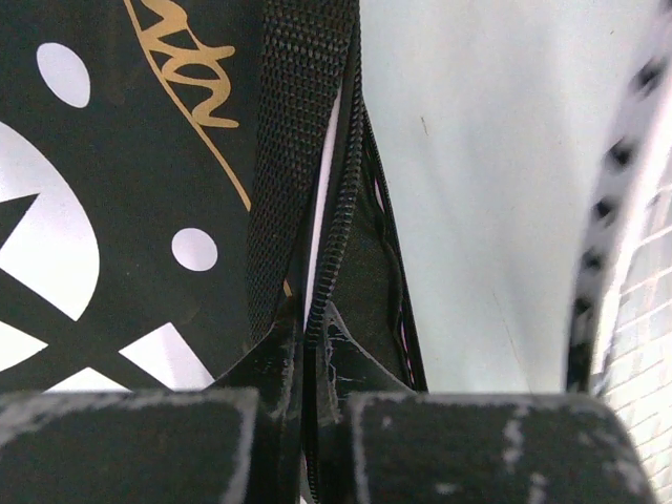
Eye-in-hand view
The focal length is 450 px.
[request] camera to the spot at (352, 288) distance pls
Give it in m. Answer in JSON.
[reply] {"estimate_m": 0.233}
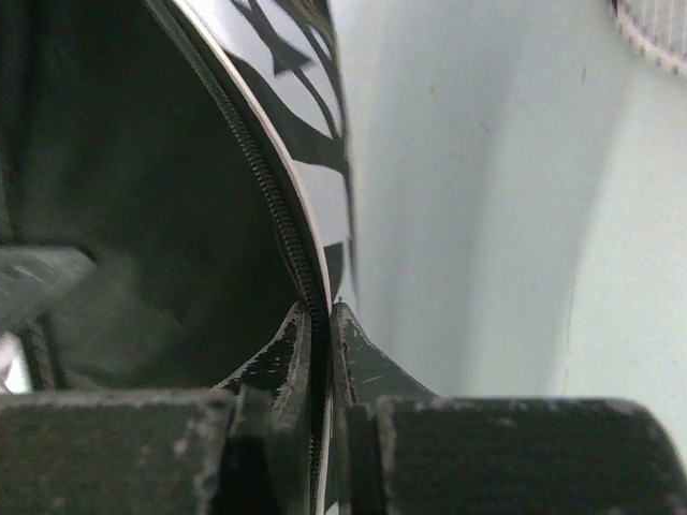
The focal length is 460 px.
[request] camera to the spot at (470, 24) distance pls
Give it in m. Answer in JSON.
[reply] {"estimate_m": 0.353}
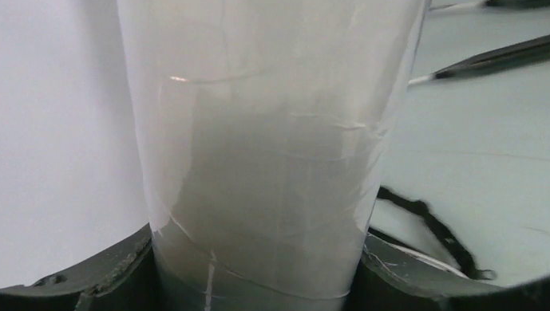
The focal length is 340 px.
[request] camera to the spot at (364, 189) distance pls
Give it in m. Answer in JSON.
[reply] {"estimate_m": 0.077}
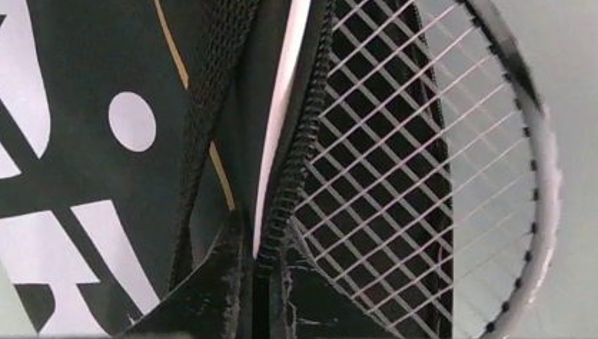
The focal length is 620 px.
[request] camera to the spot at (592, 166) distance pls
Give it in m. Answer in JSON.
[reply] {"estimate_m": 0.353}
